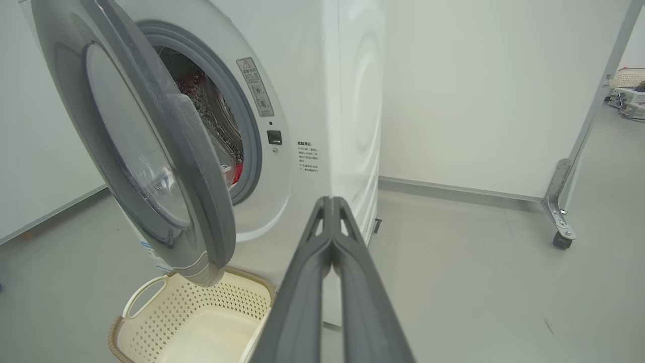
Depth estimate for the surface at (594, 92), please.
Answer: I'd say 620 mm.
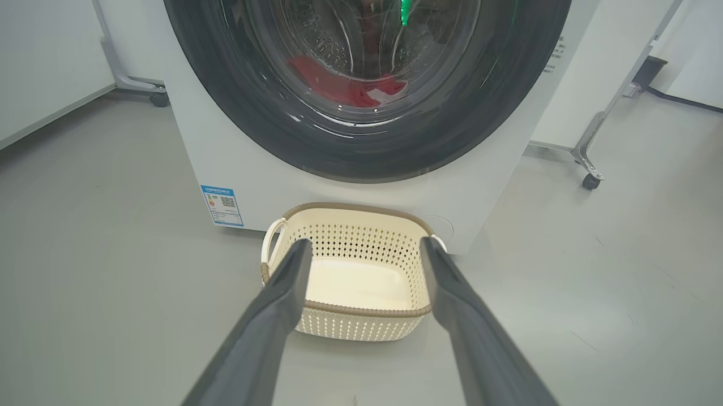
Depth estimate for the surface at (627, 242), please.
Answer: I'd say 784 mm.
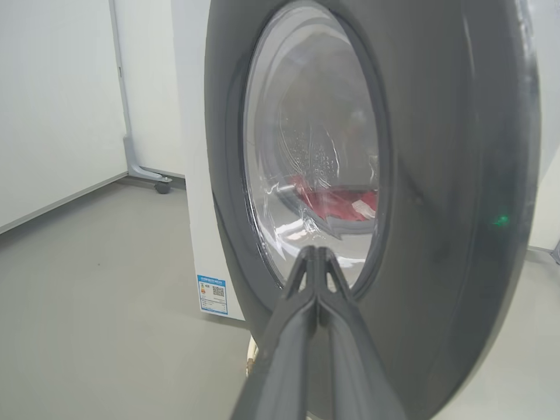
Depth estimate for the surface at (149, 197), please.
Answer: I'd say 1228 mm.
